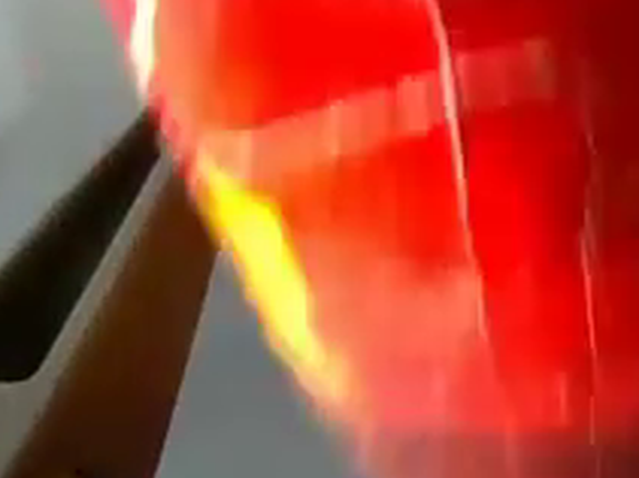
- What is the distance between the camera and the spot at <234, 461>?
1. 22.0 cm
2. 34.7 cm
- 1
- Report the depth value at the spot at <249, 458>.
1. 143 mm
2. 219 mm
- 2
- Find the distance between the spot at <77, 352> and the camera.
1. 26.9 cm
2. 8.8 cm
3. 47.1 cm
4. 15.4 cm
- 2
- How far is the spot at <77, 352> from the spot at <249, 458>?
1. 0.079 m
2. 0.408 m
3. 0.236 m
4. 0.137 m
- 4
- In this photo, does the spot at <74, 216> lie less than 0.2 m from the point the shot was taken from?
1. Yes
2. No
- 1
